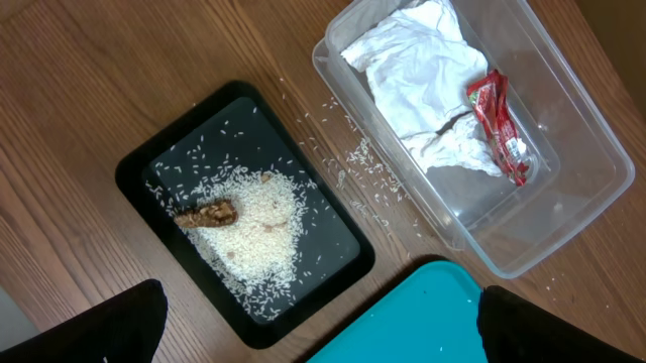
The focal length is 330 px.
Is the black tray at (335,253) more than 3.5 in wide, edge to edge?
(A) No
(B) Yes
(B) Yes
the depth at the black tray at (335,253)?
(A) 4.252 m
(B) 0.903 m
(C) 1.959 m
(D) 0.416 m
(D) 0.416 m
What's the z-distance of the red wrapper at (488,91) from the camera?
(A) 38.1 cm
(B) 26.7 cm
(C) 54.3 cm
(A) 38.1 cm
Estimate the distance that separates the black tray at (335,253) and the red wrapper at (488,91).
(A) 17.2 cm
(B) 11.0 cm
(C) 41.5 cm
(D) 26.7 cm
(D) 26.7 cm
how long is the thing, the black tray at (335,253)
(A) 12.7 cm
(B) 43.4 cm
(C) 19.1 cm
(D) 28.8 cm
(D) 28.8 cm
